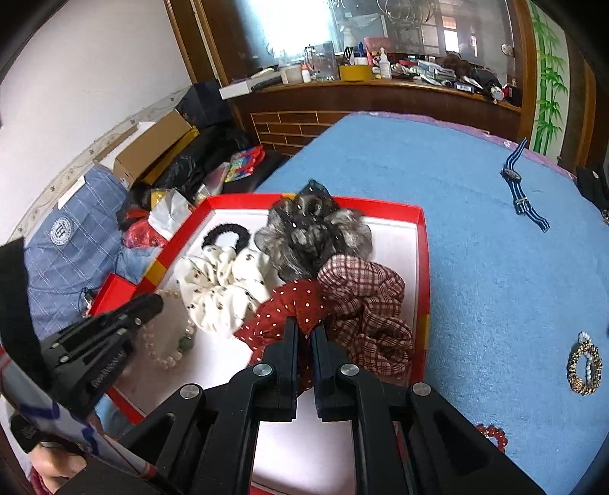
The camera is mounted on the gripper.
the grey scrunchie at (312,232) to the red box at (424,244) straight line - 9.7 cm
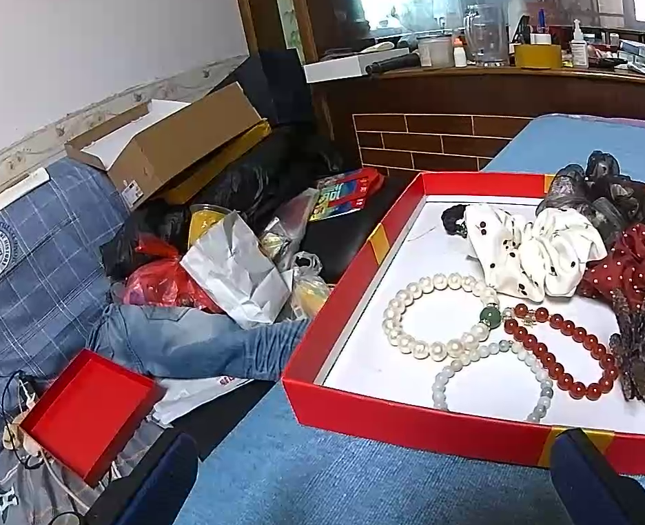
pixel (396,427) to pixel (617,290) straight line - 14.1 cm
